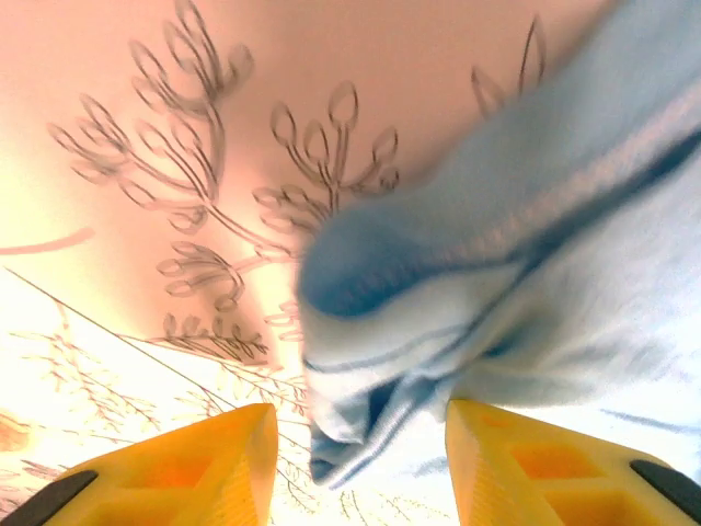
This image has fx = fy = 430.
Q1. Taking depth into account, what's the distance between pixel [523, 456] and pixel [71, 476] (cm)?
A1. 7.0

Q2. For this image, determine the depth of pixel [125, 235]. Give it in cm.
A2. 7.7

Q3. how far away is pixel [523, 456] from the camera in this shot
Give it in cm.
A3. 7.0

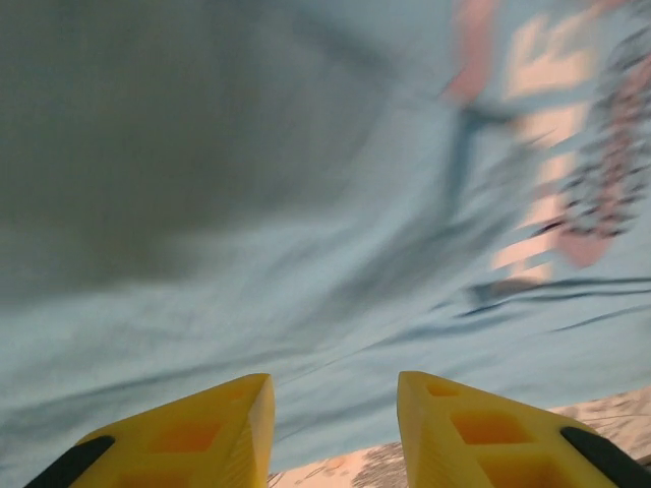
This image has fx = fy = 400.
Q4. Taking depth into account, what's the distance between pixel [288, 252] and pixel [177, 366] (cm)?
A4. 5.4

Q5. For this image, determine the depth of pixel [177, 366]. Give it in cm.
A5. 13.2

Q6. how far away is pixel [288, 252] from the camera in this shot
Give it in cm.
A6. 12.9

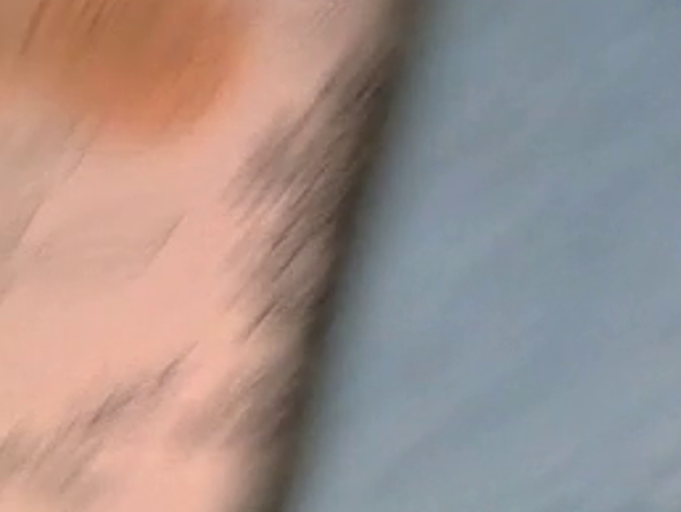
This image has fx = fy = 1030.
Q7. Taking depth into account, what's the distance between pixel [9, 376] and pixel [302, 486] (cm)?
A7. 5.7

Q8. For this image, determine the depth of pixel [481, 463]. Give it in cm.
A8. 20.6

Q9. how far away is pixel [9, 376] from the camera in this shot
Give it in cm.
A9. 15.9

